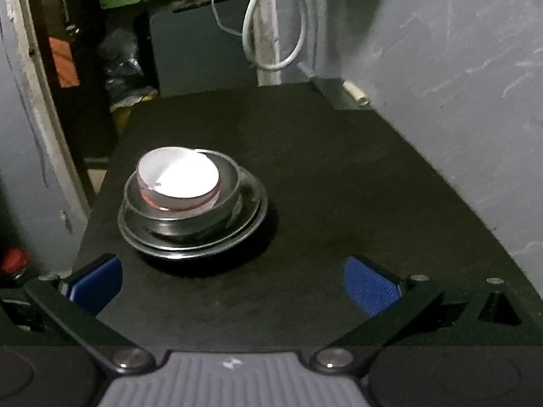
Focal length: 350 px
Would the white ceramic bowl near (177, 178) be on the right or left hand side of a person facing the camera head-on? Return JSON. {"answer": "right"}
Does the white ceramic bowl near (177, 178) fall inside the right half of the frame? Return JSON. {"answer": "no"}
